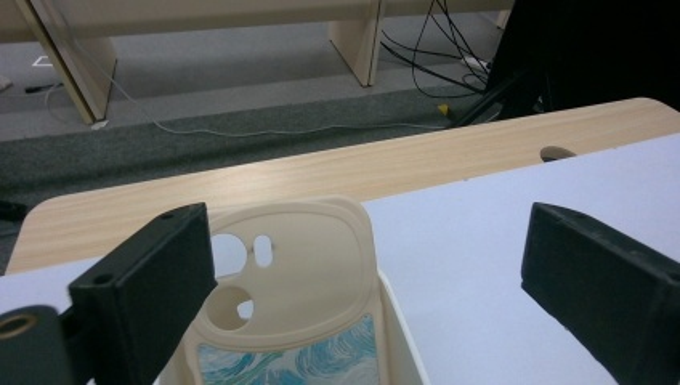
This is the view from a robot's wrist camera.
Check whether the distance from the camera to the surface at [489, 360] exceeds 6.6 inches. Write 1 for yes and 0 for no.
1

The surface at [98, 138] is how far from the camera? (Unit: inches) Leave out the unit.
52.9

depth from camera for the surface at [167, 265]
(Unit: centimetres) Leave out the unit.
7.2

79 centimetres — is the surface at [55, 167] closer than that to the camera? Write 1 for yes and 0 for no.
0

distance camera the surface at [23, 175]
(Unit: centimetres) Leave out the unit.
119.5

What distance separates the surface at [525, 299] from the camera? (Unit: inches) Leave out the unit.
10.3

